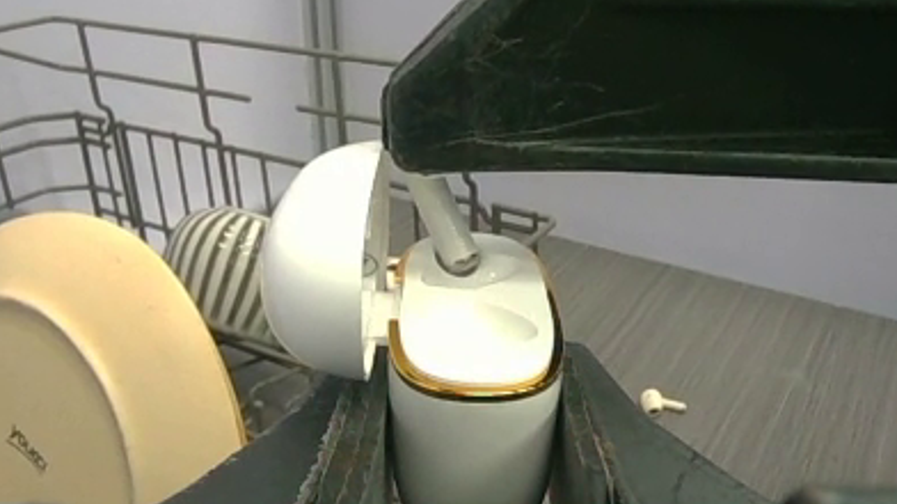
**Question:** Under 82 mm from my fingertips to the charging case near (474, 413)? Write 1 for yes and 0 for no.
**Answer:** 1

